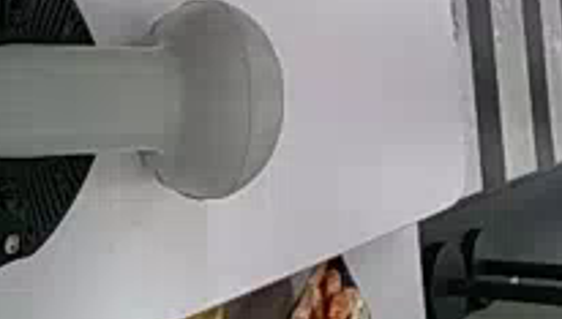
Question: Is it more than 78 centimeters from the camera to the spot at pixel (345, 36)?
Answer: no

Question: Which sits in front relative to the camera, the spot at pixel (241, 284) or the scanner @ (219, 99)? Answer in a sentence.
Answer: The closer one is the scanner @ (219, 99).

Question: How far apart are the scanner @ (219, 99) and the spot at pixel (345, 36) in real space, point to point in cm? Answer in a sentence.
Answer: It comes to 18.4 centimeters.

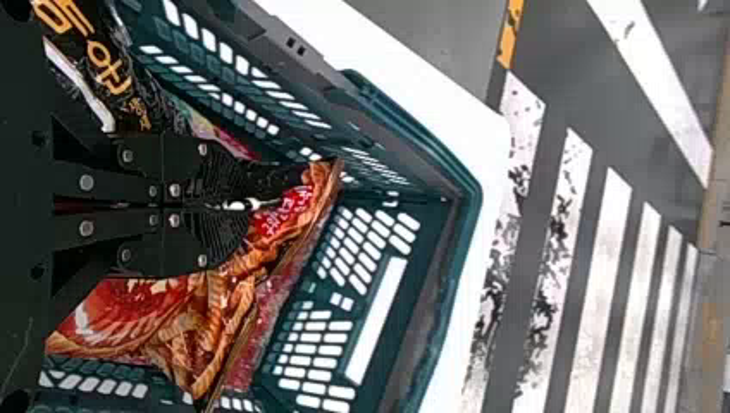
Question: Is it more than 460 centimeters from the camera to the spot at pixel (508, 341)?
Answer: no

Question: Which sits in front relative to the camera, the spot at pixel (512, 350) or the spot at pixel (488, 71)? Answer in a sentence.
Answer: The closer one is the spot at pixel (488, 71).

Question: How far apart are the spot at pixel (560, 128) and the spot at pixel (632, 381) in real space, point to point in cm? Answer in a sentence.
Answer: It comes to 276.0 centimeters.

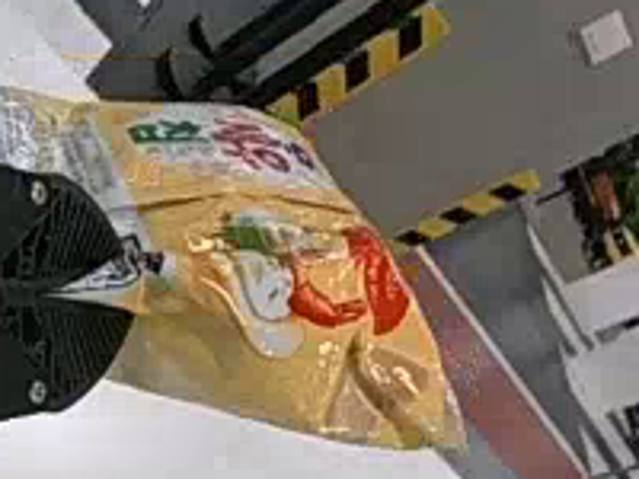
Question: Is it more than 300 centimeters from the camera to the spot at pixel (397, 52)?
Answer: no

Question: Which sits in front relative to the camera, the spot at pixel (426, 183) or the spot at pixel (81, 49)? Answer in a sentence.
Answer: The closer one is the spot at pixel (81, 49).

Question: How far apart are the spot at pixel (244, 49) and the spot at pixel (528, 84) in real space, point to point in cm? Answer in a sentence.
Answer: It comes to 89.2 centimeters.

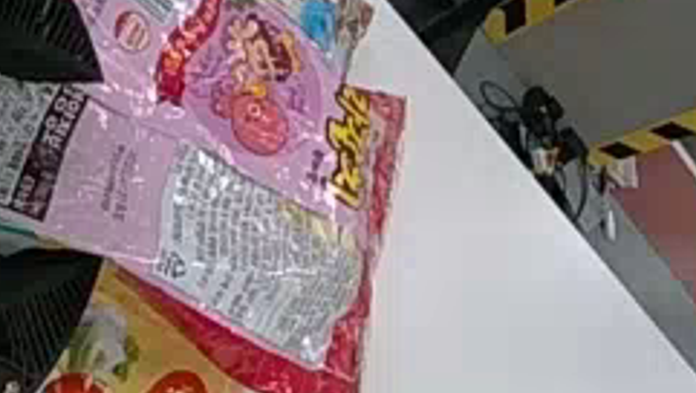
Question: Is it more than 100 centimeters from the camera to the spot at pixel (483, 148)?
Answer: no

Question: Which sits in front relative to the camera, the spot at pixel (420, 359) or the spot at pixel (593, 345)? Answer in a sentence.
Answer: The closer one is the spot at pixel (420, 359).

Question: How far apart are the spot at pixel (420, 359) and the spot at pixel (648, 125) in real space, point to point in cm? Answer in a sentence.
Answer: It comes to 207.0 centimeters.

